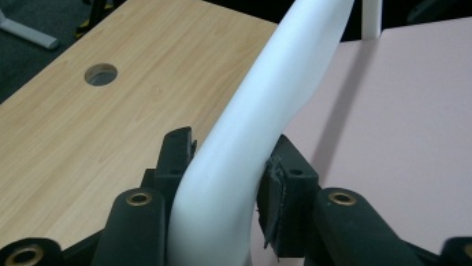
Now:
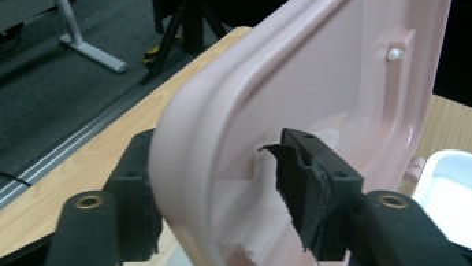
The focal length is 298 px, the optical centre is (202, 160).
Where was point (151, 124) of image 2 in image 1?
[55, 89]
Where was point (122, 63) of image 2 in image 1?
[53, 39]
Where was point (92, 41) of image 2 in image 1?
[16, 18]
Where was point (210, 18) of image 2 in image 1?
out of view
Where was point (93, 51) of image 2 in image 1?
[19, 28]
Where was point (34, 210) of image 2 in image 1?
out of view
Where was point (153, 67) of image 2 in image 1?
hidden
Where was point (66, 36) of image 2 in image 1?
out of view
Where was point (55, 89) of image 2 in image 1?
out of view
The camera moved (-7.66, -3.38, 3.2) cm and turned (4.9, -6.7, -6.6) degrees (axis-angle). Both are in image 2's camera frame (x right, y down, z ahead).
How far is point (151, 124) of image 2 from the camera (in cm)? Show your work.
Match in image 1: (55, 89)
Lens distortion: small
Without the rotation = (55, 89) rotated by (-4.9, 6.7, 6.6) degrees = (105, 105)
Parallax in x = 105 - 151 = -46 px
Pixels from centre = 105 - 202 = -97 px
Depth = (focal length * move right - pixels from centre * move ahead) / parallax = (298 * (-7.66) - (-97) * 3.2) / (-46) = (-2282.68 - (-310.4)) / (-46) = -1972.28 / (-46) = 42.9 cm
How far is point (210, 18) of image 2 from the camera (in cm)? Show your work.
Match in image 1: out of view, so can't triangulate
Depth by eye ≈ 139.1 cm
